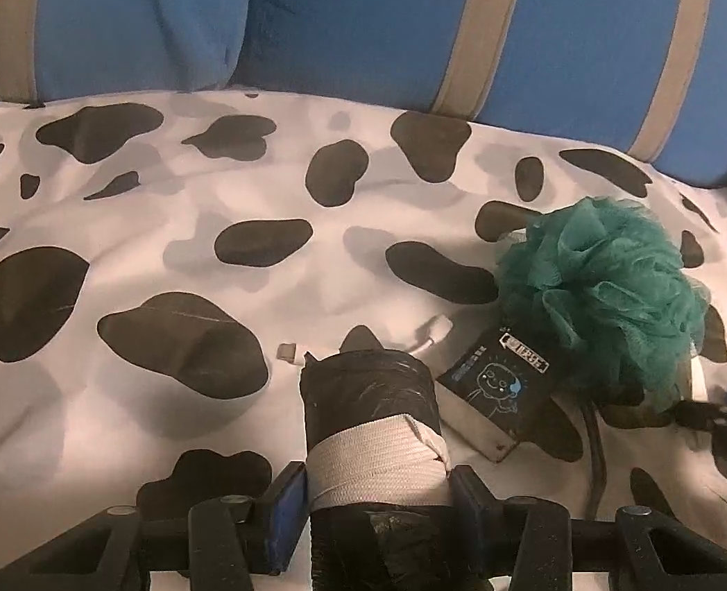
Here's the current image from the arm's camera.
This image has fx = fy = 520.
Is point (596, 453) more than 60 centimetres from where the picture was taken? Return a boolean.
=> false
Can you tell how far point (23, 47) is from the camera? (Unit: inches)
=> about 12.5 inches
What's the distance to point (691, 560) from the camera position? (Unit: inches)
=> about 2.6 inches
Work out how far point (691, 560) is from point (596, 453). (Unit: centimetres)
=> about 20.6 centimetres
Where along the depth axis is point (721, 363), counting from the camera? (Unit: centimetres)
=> about 32.4 centimetres
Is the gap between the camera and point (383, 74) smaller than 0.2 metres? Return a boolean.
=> false
